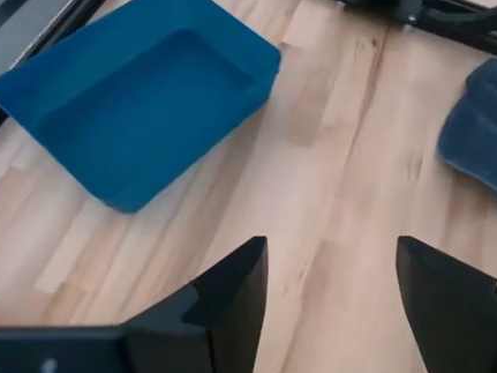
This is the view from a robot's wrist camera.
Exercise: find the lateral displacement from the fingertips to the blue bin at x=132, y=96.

Left 219 millimetres

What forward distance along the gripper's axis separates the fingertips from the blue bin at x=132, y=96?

Approx. 372 millimetres

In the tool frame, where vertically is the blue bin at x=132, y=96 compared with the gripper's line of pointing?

Up 8 millimetres

